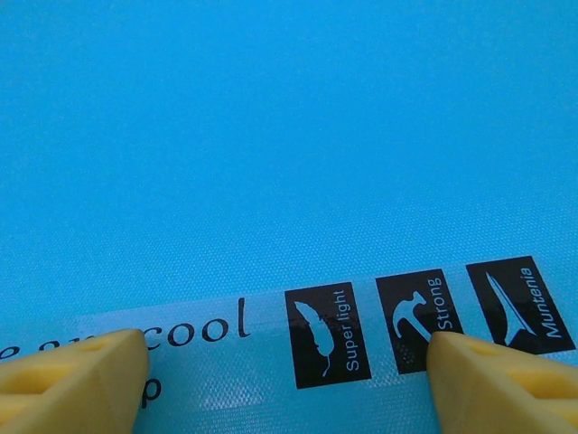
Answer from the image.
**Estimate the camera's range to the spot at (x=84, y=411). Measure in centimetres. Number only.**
6.7

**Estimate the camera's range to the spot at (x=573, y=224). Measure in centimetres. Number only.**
11.0

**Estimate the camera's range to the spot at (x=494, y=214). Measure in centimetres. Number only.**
11.5

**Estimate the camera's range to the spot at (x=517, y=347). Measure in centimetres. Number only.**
9.6

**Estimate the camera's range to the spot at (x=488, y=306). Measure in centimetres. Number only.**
10.1

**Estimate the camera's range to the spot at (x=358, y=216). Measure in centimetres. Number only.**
12.6

